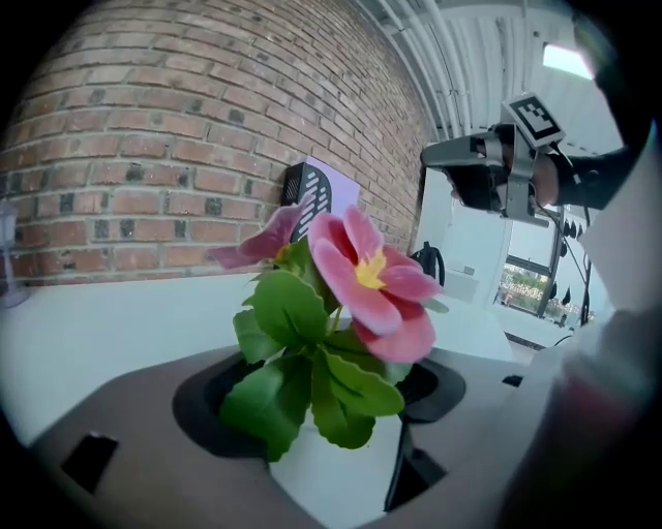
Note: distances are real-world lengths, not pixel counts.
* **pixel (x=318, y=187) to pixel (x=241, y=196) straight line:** 202 millimeters
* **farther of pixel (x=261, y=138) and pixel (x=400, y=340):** Pixel (x=261, y=138)
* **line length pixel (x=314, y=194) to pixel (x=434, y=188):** 1367 millimeters
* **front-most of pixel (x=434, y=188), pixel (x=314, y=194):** Pixel (x=314, y=194)
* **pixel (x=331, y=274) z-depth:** 80 millimeters
